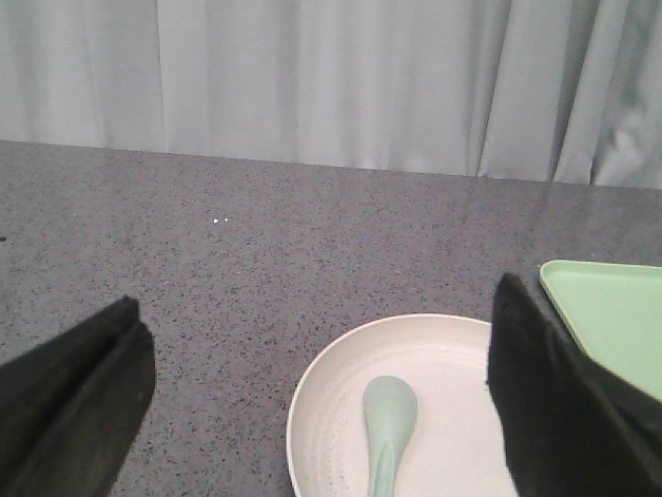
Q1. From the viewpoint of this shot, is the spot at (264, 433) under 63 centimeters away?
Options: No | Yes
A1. Yes

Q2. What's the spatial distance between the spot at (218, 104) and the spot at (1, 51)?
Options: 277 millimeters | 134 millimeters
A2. 277 millimeters

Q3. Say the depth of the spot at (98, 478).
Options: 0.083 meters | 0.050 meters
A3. 0.083 meters

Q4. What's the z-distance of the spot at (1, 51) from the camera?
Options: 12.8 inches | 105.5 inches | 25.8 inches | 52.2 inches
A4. 25.8 inches

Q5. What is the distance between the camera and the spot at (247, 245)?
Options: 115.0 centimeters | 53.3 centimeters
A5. 53.3 centimeters

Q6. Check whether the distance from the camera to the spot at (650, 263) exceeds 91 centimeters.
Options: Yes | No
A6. No

